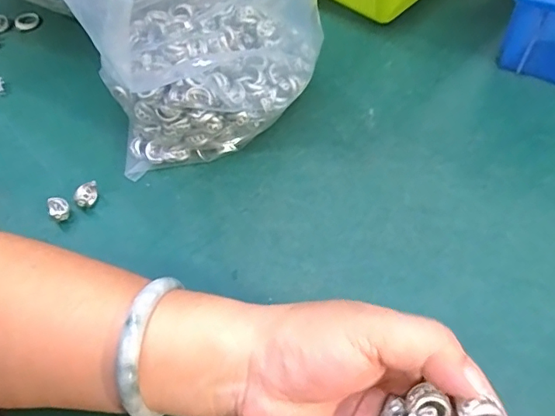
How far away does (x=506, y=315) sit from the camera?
308mm

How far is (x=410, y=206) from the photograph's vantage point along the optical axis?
35.5 cm

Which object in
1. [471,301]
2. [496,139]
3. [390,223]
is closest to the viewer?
[471,301]

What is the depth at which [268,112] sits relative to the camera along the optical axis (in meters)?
0.348

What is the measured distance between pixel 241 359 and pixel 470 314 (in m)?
0.157

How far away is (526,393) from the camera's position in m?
0.284

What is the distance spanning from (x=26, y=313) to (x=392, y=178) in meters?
0.251

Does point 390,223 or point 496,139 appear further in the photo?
point 496,139

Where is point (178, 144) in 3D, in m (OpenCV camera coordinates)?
(-0.071, -0.046, 0.365)

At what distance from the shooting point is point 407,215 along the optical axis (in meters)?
0.351

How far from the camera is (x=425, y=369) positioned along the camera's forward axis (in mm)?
201

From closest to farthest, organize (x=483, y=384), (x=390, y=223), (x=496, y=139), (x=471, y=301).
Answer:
(x=483, y=384) → (x=471, y=301) → (x=390, y=223) → (x=496, y=139)

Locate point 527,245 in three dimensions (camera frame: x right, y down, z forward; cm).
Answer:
(15.9, 2.4, 33.5)

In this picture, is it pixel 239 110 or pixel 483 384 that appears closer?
pixel 483 384

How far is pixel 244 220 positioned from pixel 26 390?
0.549 ft

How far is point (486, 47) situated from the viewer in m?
0.446

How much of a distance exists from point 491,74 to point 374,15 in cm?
11.0

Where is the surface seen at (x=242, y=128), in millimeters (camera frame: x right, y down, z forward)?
(-25, -56, 359)

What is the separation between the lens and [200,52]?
1.112ft

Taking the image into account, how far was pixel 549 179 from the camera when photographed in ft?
1.206

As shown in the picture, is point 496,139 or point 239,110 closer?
point 239,110

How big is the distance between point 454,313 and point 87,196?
25.1 cm

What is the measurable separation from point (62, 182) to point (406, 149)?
25.2 cm
